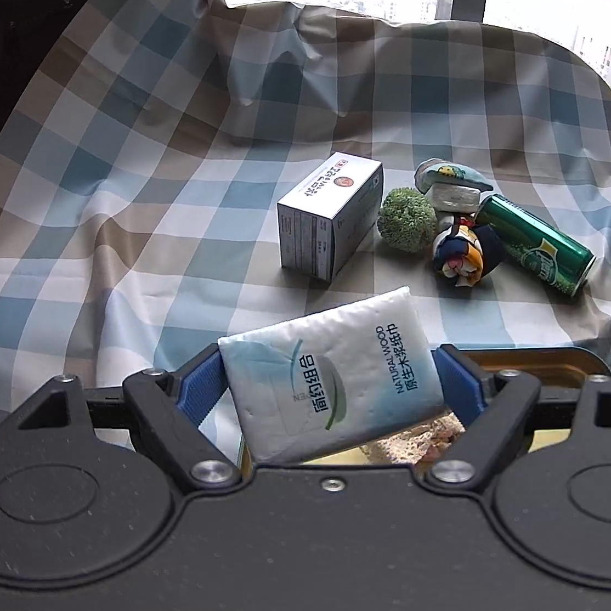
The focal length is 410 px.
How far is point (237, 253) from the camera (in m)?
0.423
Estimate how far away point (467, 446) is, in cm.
6.7
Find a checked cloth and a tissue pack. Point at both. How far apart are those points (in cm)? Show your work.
Checked cloth: pixel (118, 236), depth ≈ 41.9 cm
Tissue pack: pixel (329, 382), depth ≈ 12.6 cm
Offset in the image plane ≈ 25.2 cm
Depth offset = 41.9 − 12.6 = 29.3 cm
Straight-line distance = √(offset in the image plane² + depth offset²) = √(25.2² + 29.3²) = 38.6 cm
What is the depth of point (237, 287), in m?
0.387
